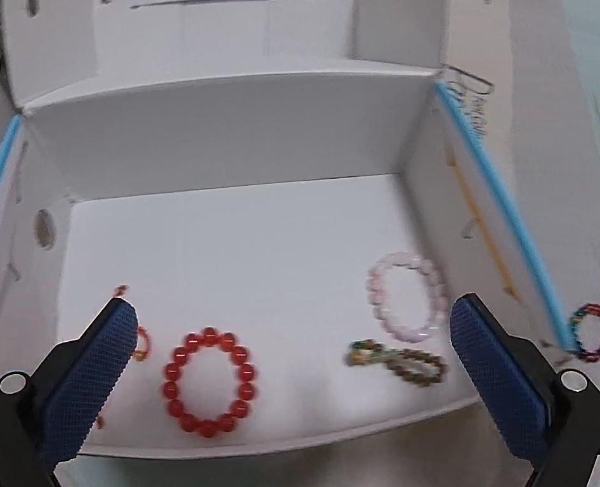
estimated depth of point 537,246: 337mm
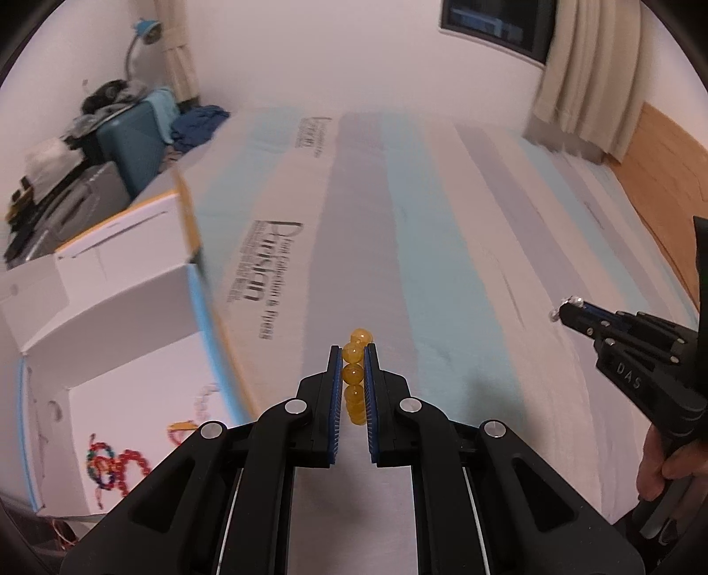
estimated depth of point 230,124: 802mm
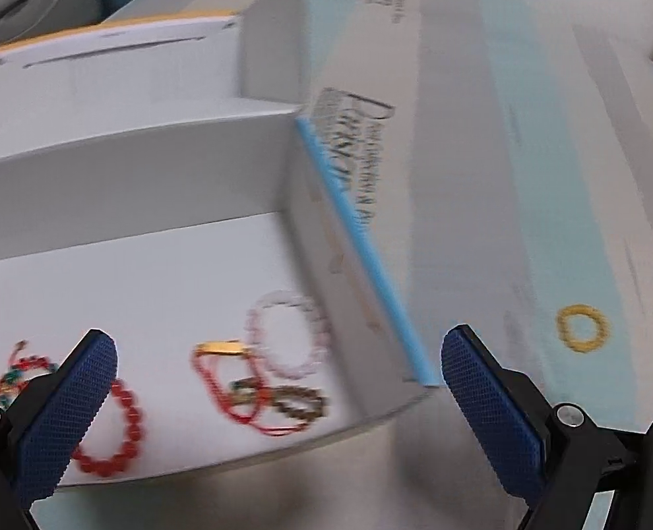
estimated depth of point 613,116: 663mm
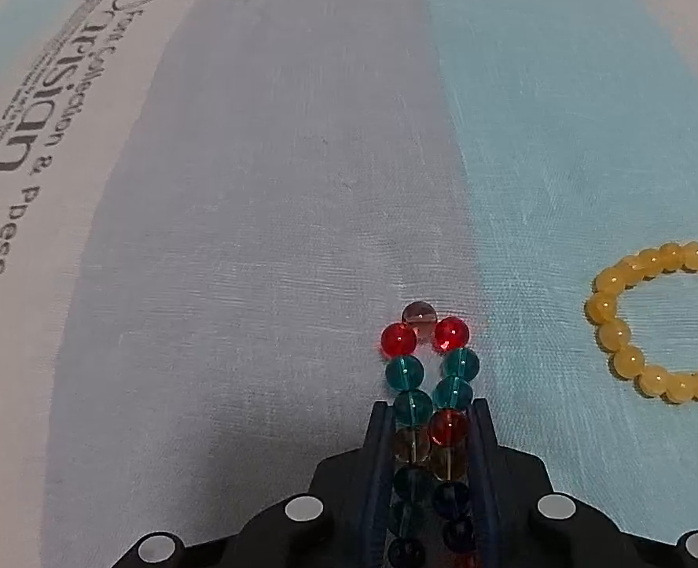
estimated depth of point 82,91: 227mm
